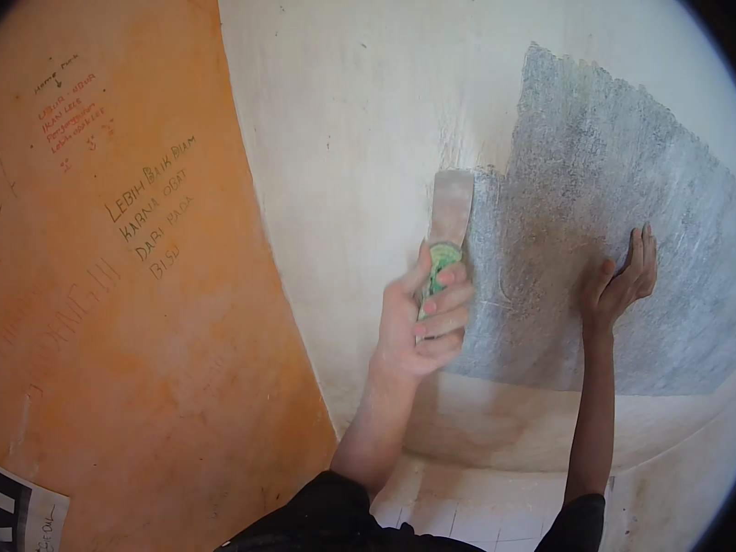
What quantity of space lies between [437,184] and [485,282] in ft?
0.508

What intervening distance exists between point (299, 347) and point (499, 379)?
0.425 meters

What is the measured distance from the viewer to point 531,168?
0.774 feet

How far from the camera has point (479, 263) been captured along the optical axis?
337mm

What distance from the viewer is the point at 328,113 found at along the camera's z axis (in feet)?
0.834

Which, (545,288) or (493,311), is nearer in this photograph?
(545,288)

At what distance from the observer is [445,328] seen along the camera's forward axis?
0.244 m

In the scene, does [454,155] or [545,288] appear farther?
[545,288]

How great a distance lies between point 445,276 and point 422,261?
0.091 ft

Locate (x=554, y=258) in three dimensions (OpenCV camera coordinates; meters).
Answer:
(0.232, -0.023, 0.296)

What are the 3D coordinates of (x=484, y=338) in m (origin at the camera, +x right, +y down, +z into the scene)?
(0.194, 0.100, 0.430)

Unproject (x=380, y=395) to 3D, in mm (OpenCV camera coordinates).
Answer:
(15, 129, 289)

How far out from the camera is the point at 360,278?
1.358 ft

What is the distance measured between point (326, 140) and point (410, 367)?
0.820 ft

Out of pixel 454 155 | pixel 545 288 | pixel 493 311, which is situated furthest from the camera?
pixel 493 311

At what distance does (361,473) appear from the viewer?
1.024ft

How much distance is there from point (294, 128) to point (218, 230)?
0.145 metres

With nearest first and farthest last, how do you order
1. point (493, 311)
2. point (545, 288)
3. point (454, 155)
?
1. point (454, 155)
2. point (545, 288)
3. point (493, 311)

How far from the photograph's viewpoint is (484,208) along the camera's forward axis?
286mm

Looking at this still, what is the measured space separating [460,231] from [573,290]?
207 mm

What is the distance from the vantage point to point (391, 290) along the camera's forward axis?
27.1 centimetres

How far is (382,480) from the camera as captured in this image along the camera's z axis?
330 millimetres
